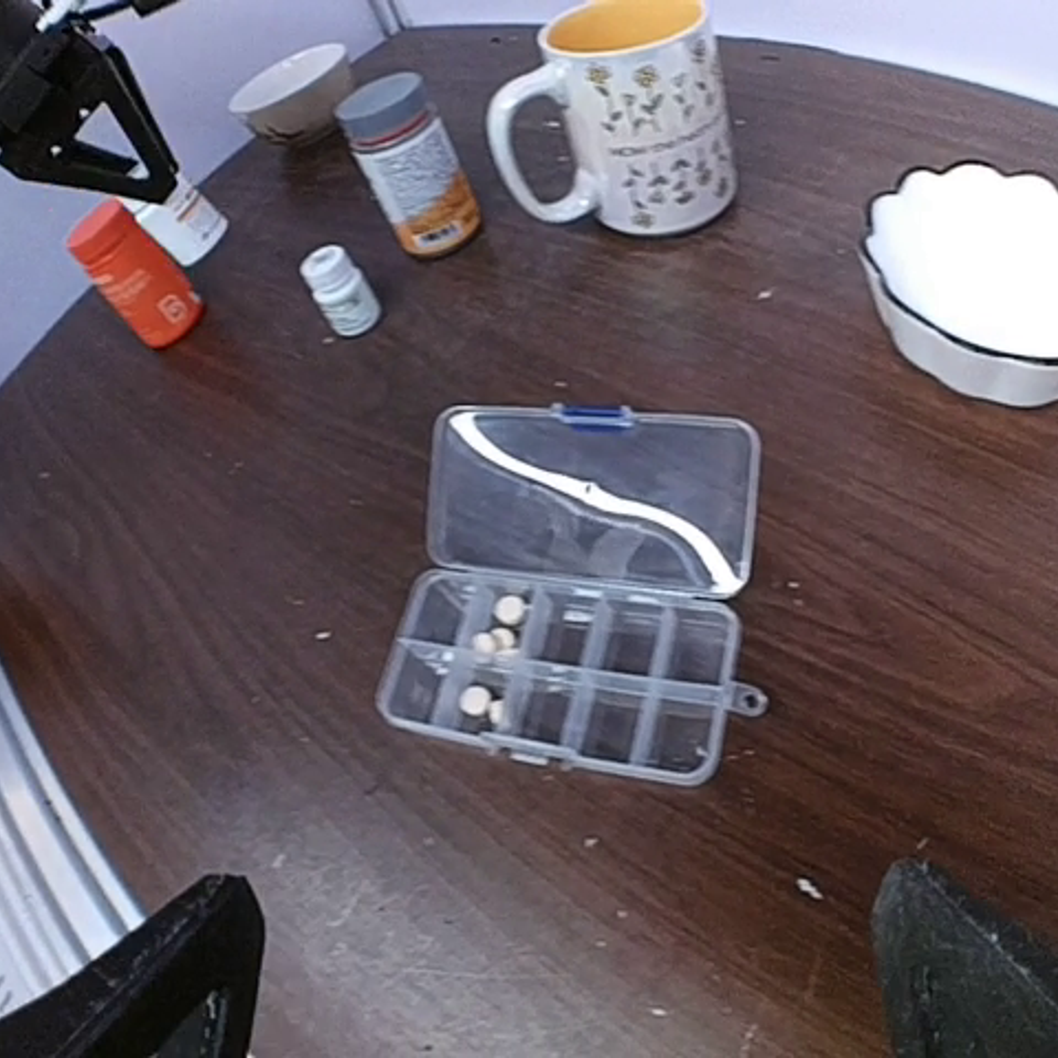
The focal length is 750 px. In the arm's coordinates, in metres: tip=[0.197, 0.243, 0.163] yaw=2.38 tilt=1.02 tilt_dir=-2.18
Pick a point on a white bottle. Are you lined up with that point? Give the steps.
White bottle: pixel (349, 303)
Where the gripper would land if it went straight down: (688, 941)
Gap right in the picture ≈ -0.153 m
Gap up in the picture ≈ 0.321 m
Picture right, in the arm's axes = (cos(yaw), sin(yaw)) = (cos(2.38), sin(2.38)) = (-0.724, 0.690)
Picture up, in the arm's axes = (-sin(yaw), cos(yaw)) = (-0.690, -0.724)
Move = gap right × picture right + gap up × picture up = -0.153 × (-0.724, 0.690) + 0.321 × (-0.690, -0.724) = (-0.111, -0.338) m
Target = tip + move = (0.197, 0.243) + (-0.111, -0.338) = (0.086, -0.095) m
Distance to move = √((-0.111)² + (-0.338)²) = 0.356 m
Lined up (within 0.02 m)? 0.356 ≥ 0.02, so no
